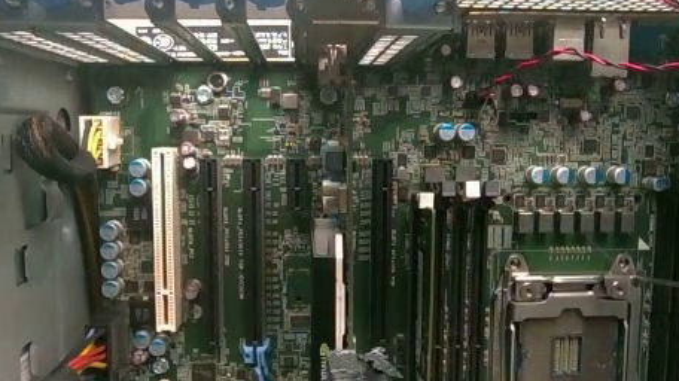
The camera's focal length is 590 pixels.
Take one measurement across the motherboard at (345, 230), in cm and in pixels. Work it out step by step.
True size ~ 27.6 cm
Edge pixels: (100, 218), (656, 247)
Apparent size = sqrt((656 - 100)**2 + (247 - 218)**2) = 557 px
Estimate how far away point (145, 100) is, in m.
0.28
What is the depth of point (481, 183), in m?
0.27
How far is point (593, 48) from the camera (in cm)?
25.4
